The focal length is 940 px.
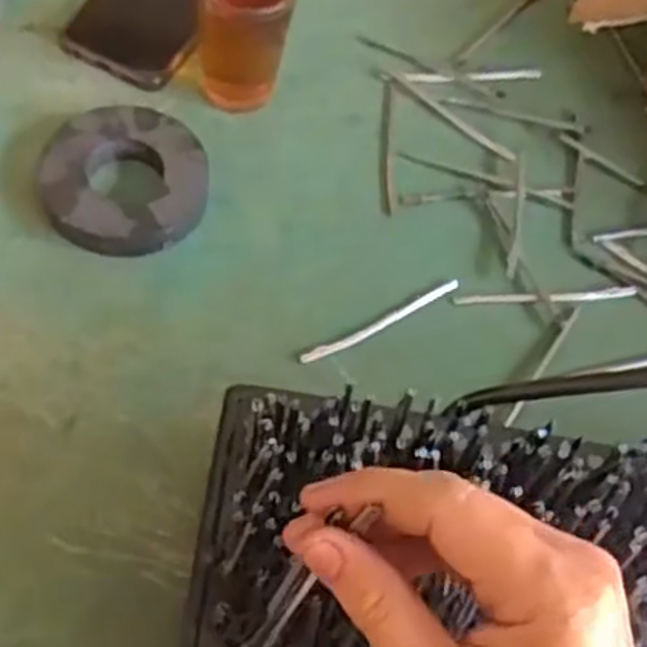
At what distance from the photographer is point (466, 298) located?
1.816ft

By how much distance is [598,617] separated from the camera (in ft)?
0.80

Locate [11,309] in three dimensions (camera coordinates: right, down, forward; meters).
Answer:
(-0.172, -0.007, 0.505)

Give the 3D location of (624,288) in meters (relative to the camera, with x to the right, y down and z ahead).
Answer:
(0.169, -0.017, 0.565)

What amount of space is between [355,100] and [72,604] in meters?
0.36

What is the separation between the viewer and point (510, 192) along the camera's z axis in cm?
59.1

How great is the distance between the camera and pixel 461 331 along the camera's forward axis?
0.54m

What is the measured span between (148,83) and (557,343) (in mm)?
297

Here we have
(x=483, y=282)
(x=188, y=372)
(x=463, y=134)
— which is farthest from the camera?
(x=463, y=134)

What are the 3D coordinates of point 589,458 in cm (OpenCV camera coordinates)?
(10.0, 5.3, 36.7)

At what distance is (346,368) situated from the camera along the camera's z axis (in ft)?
1.69

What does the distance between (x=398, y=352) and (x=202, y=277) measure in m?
0.12

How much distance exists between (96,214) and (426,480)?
32.4cm

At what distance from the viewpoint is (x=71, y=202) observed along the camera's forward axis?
0.53 meters

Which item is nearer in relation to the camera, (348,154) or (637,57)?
(348,154)

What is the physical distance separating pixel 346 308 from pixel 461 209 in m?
0.10

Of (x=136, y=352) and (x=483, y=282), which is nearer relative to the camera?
(x=136, y=352)

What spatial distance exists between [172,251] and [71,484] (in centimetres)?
15.4

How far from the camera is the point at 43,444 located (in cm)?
46.3

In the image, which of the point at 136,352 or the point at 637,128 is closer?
the point at 136,352

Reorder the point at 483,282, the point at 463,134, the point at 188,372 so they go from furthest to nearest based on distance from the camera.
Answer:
the point at 463,134 → the point at 483,282 → the point at 188,372

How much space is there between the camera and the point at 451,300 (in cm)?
55.1

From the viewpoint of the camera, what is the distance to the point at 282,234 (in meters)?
0.55
